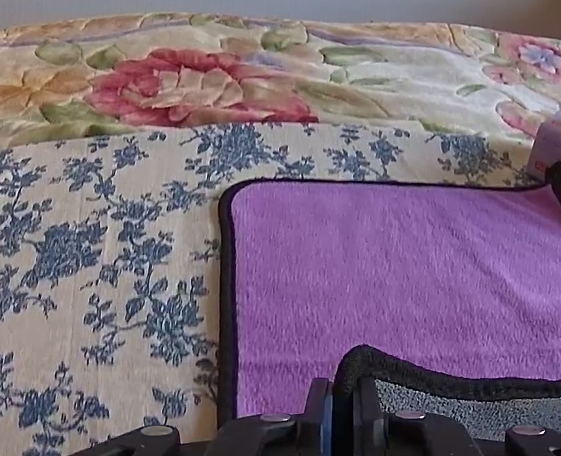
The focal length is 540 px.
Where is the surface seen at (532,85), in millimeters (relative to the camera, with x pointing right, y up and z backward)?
(399, 237, -790)

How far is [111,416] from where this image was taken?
225 mm

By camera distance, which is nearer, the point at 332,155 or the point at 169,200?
the point at 169,200

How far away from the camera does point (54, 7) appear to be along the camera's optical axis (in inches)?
56.60

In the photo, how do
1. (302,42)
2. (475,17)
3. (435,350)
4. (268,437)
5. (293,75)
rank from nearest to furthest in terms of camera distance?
(268,437)
(435,350)
(293,75)
(302,42)
(475,17)

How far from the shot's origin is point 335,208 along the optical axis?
38.4cm

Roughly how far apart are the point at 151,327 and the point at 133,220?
0.348 feet

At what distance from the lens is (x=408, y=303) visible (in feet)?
0.98

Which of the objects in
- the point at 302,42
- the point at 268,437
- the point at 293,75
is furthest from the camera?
the point at 302,42

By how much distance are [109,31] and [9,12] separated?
3.064 feet

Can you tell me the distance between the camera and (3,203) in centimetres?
36.8

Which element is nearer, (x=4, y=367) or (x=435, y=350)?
(x=4, y=367)

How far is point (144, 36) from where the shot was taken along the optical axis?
75.0 centimetres

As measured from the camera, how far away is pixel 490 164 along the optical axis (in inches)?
19.27

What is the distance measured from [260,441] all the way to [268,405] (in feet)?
0.49

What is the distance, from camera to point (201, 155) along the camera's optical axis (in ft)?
1.47

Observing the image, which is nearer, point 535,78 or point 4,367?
point 4,367

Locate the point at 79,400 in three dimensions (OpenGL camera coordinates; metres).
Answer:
(-0.095, -0.078, -0.231)

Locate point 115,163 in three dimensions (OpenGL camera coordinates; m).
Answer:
(-0.136, 0.053, -0.430)

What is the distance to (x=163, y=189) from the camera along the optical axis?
40.0cm

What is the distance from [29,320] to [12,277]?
0.141 ft

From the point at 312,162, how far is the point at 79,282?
0.744 feet

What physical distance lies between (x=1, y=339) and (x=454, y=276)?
0.27 metres
